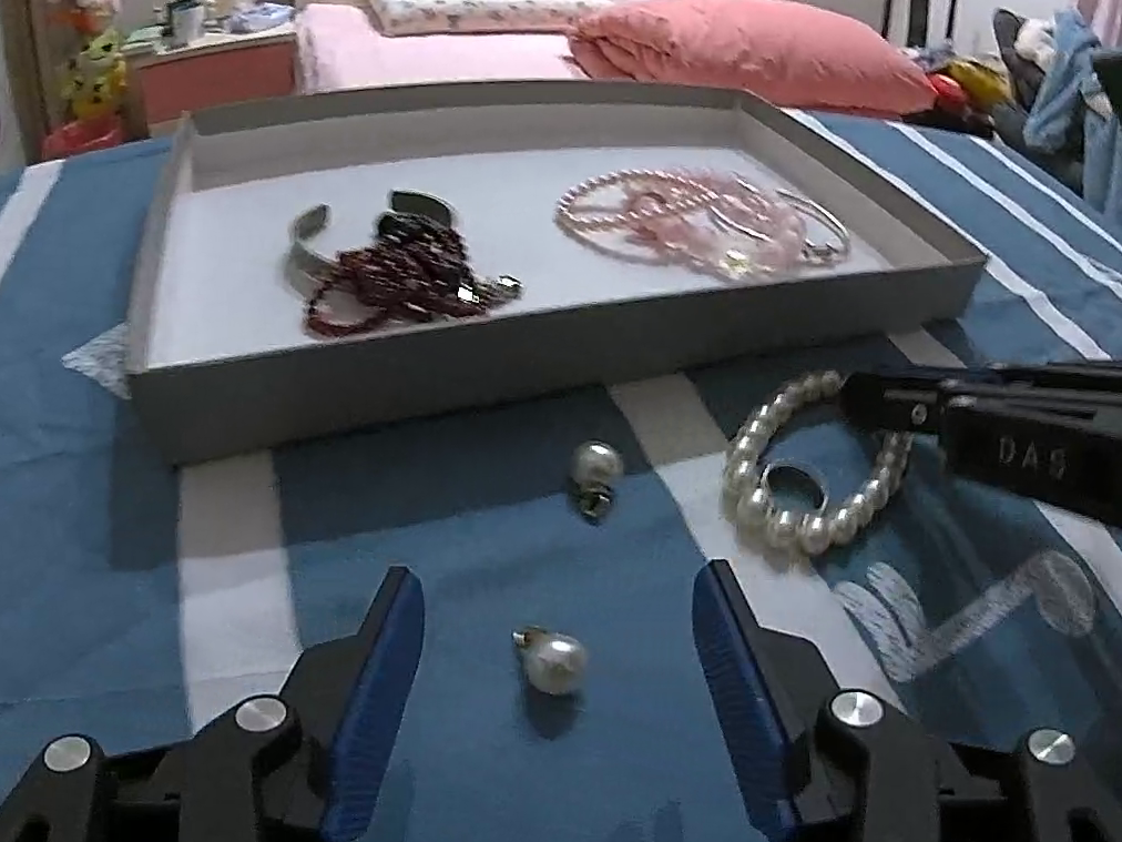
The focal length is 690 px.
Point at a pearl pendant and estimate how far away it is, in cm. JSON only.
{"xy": [551, 656], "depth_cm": 13.8}
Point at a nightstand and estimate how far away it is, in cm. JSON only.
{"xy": [218, 70], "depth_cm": 155.9}
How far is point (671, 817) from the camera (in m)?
0.123
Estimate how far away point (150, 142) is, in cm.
33.7
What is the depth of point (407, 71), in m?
1.363
